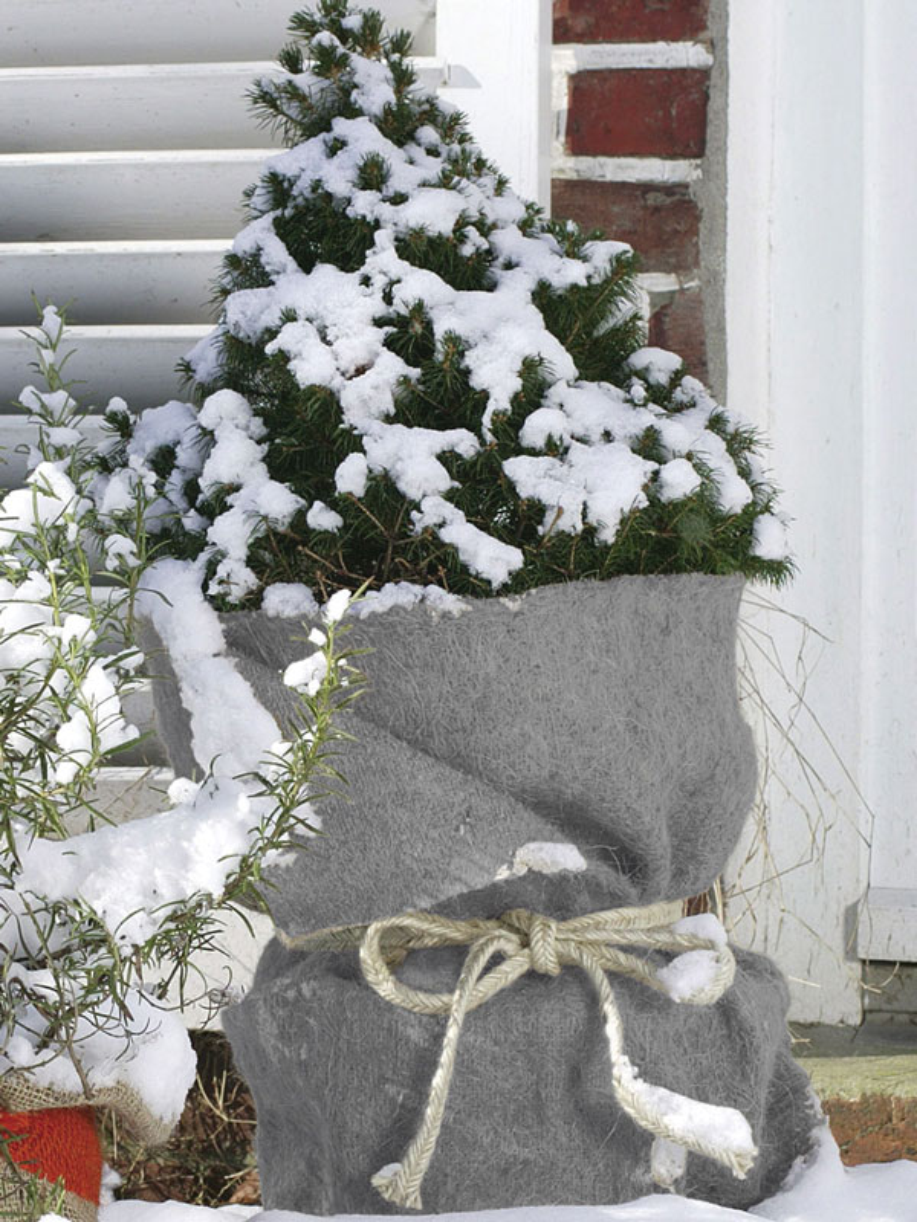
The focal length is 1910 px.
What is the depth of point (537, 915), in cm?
102.0
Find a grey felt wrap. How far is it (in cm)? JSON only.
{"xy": [515, 744], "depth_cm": 97.5}
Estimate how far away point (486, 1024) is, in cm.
100.5
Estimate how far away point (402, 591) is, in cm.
96.3
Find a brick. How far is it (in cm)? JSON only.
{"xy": [636, 219], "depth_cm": 144.9}
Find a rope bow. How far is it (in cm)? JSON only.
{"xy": [549, 956], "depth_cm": 100.5}
